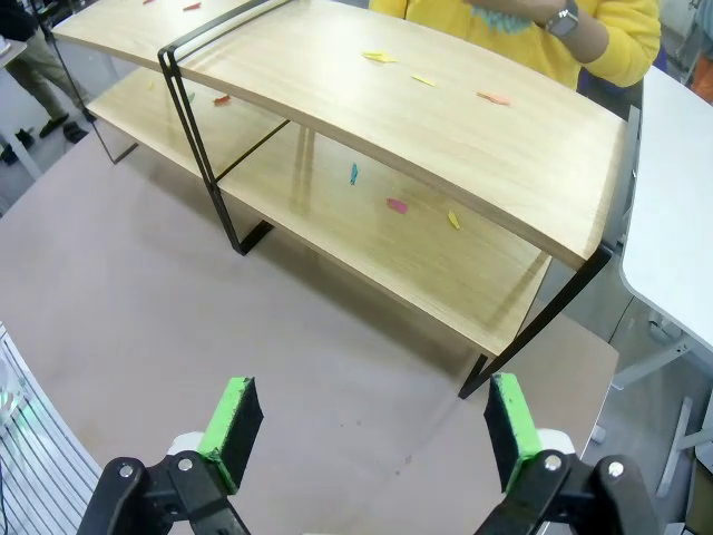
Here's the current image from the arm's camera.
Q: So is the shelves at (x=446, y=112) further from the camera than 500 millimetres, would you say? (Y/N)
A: N
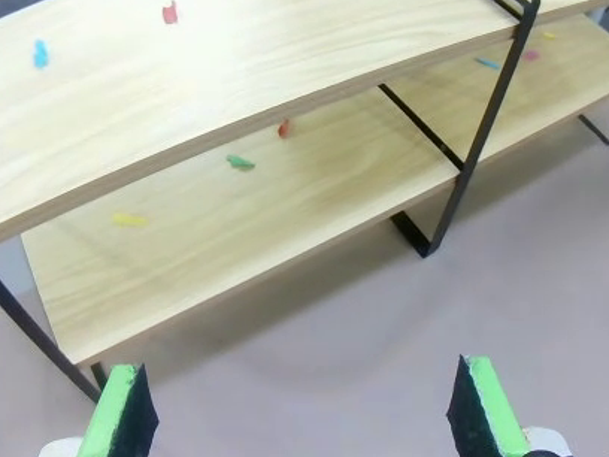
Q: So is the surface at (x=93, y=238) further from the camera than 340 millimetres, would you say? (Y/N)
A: Y
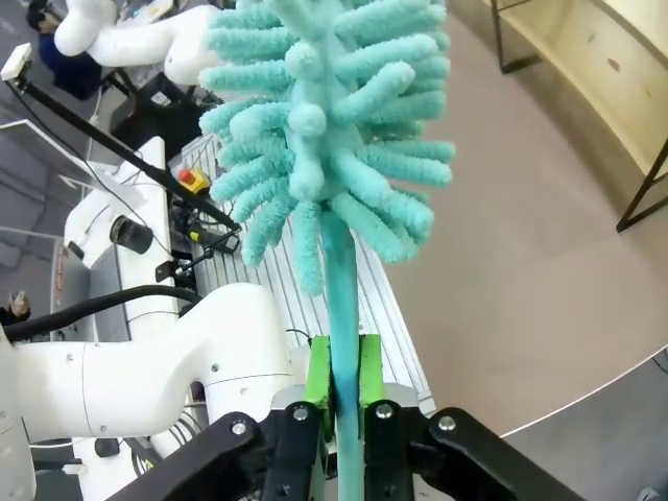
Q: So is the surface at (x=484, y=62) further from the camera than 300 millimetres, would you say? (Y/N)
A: Y
